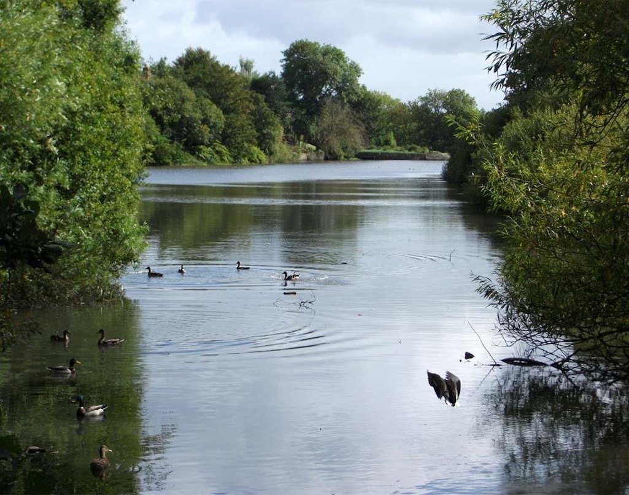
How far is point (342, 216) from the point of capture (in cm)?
4769

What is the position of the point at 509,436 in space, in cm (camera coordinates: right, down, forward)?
(249, 242, 1238)

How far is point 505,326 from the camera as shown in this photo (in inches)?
693

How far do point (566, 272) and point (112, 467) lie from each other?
259 inches

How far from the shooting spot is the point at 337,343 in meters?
18.0

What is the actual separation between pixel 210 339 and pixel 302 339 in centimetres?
172

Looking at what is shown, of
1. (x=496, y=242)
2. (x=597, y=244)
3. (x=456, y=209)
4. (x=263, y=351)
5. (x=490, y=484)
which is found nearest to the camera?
(x=490, y=484)

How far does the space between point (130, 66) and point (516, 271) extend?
14.2m

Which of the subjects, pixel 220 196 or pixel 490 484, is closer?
pixel 490 484

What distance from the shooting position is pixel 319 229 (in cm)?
4044

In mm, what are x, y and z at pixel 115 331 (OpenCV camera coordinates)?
(-3824, 1611, 18609)

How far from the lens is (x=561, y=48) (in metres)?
11.7

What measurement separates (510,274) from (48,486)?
851cm

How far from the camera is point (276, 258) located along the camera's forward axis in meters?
30.3

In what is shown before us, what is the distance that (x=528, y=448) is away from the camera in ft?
39.0

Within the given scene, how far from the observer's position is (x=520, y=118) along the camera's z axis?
170 feet

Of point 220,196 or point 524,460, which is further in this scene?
point 220,196

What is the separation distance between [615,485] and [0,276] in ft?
35.9

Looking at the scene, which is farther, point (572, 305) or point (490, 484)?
point (572, 305)

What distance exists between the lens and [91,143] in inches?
828

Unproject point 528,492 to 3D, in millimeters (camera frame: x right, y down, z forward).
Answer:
(2236, 2561, 10133)

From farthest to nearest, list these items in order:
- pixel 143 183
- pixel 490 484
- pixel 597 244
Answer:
pixel 143 183 → pixel 597 244 → pixel 490 484

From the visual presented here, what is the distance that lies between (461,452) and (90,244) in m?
10.7
